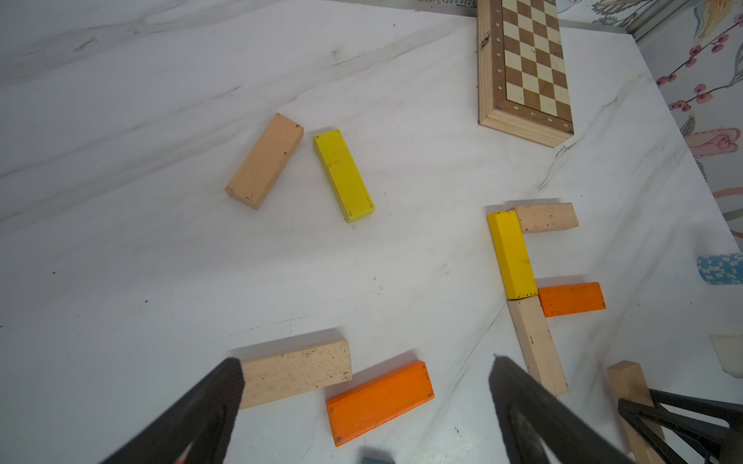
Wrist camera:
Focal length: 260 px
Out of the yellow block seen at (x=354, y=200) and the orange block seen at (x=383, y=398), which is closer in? the orange block
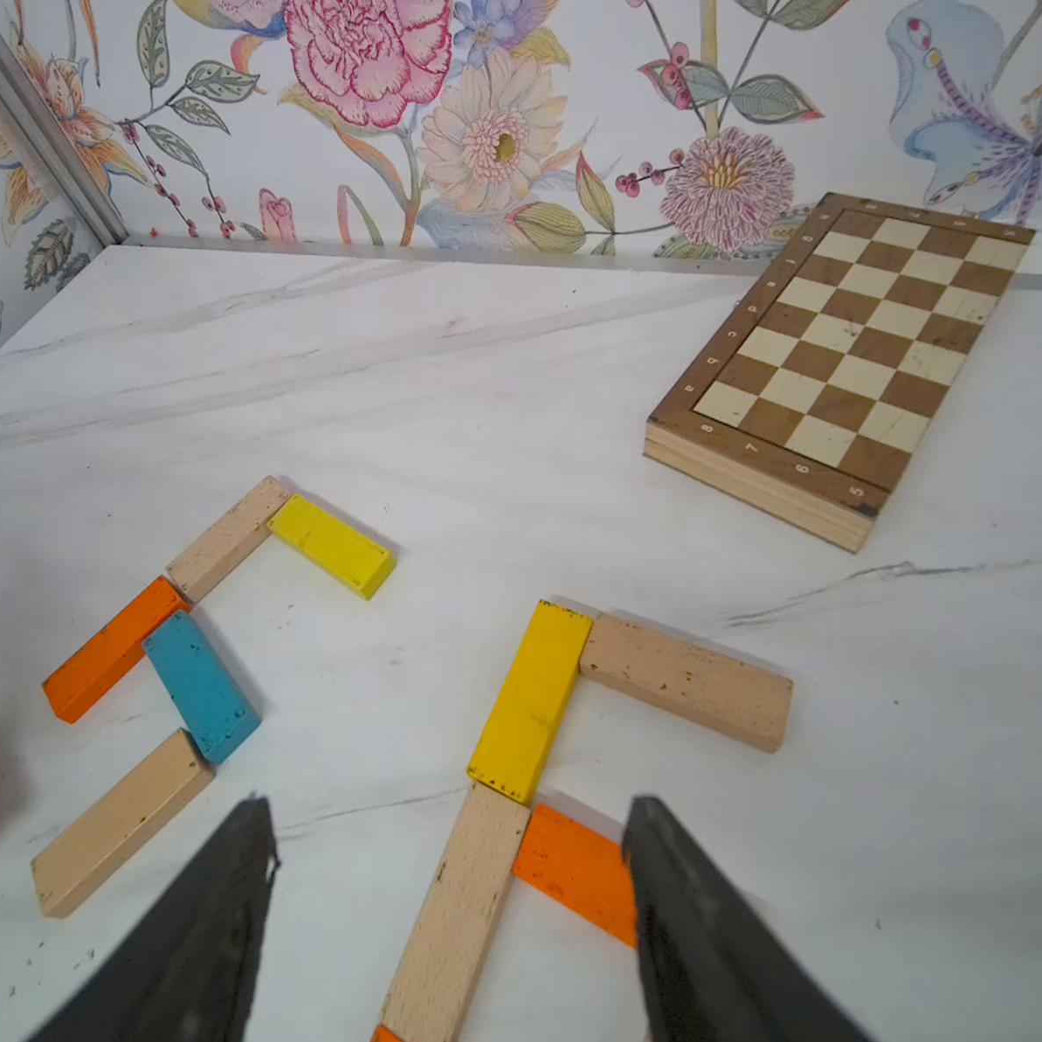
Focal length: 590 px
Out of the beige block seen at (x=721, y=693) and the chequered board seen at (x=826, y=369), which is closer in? the beige block
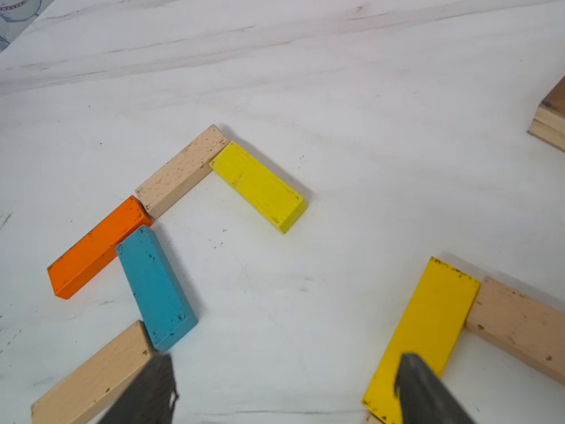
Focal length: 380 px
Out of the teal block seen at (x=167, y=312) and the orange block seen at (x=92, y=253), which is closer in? the teal block
